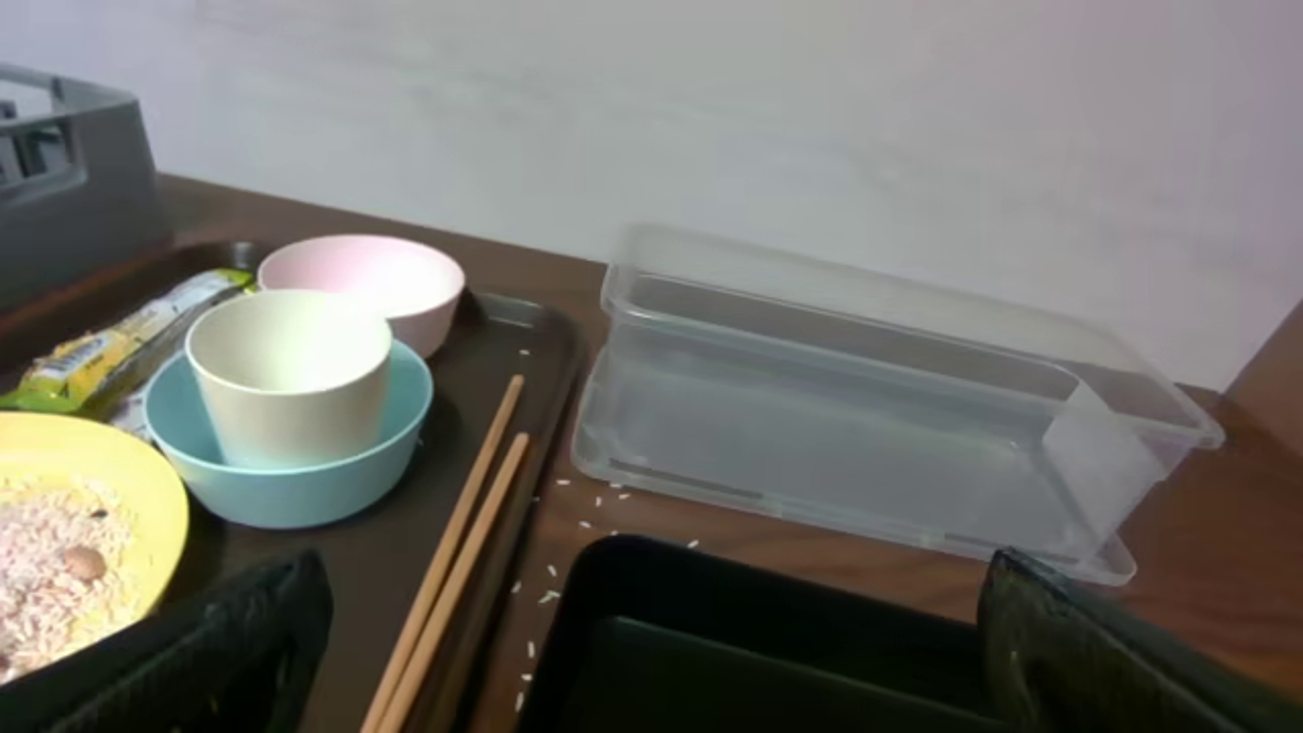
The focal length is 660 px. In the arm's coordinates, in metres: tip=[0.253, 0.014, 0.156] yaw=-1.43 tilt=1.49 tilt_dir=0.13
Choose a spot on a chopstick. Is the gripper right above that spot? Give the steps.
Chopstick: pixel (444, 550)
Going straight down, the gripper lands: below the image
Gap right in the image ≈ -0.071 m
Gap up in the image ≈ 0.150 m
Image right, in the arm's axes = (cos(yaw), sin(yaw)) = (cos(-1.43), sin(-1.43)) = (0.140, -0.990)
Image up, in the arm's axes = (-sin(yaw), cos(yaw)) = (0.990, 0.140)
Move = gap right × image right + gap up × image up = -0.071 × (0.140, -0.990) + 0.150 × (0.990, 0.140) = (0.139, 0.091) m
Target = tip + move = (0.253, 0.014) + (0.139, 0.091) = (0.392, 0.105) m
Distance to move = √(0.139² + 0.091²) = 0.166 m
Lined up (within 0.02 m)? 0.166 ≥ 0.02, so no
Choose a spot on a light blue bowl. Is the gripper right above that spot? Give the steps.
Light blue bowl: pixel (259, 497)
Going straight down, the gripper lands: below the image
Gap right in the image ≈ -0.146 m
Gap up in the image ≈ 0.145 m
Image right, in the arm's axes = (cos(yaw), sin(yaw)) = (cos(-1.43), sin(-1.43)) = (0.140, -0.990)
Image up, in the arm's axes = (-sin(yaw), cos(yaw)) = (0.990, 0.140)
Move = gap right × image right + gap up × image up = -0.146 × (0.140, -0.990) + 0.145 × (0.990, 0.140) = (0.123, 0.165) m
Target = tip + move = (0.253, 0.014) + (0.123, 0.165) = (0.376, 0.179) m
Distance to move = √(0.123² + 0.165²) = 0.206 m
Lined up (within 0.02 m)? 0.206 ≥ 0.02, so no
